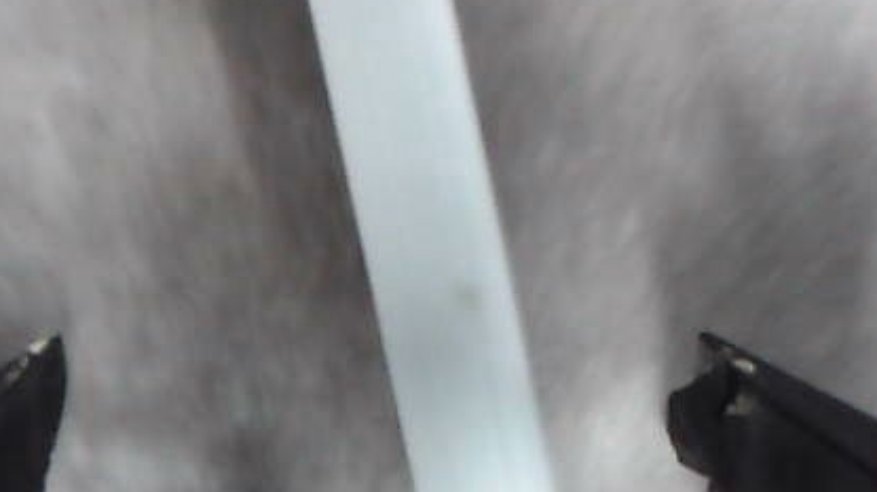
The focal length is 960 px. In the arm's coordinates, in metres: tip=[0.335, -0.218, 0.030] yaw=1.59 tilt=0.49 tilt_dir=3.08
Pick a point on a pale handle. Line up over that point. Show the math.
Pale handle: at (406, 199)
Where the gripper would land: (383, 397)
Offset right in the picture ~ 0.003 m
Offset up in the picture ~ 0.026 m
Picture right, in the arm's axes = (cos(yaw), sin(yaw)) = (cos(1.59), sin(1.59)) = (-0.019, 1.000)
Picture up, in the arm's axes = (-sin(yaw), cos(yaw)) = (-1.000, -0.019)
Move = offset right * picture right + offset up * picture up = 0.003 * (-0.019, 1.000) + 0.026 * (-1.000, -0.019) = (-0.026, 0.003) m
New position = tip + move = (0.335, -0.218) + (-0.026, 0.003) = (0.309, -0.215) m
Distance to move = sqrt((-0.026)**2 + 0.003**2) = 0.026 m
Lined up before moving (within 0.02 m)? 0.026 >= 0.02, so no
